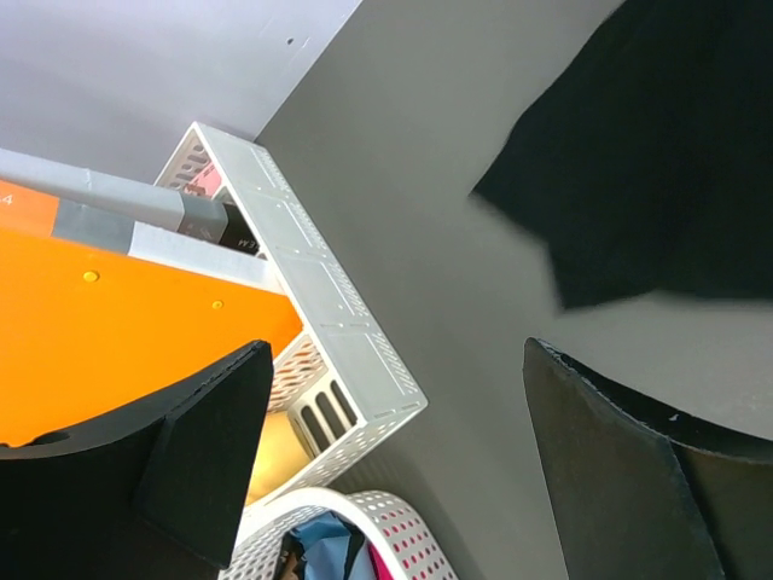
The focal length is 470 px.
tool tip to the black cloth at (637, 166) along axis (inches) = 7.4
lateral correction for the white lattice tray at (344, 387) = left
forward gap from the jaw tips along the gripper's pointing direction to the white lattice basket at (390, 525) (inches) = 0.3
sideways offset of the white lattice basket at (390, 525) from fingertips (inches; positive means right) = -0.1
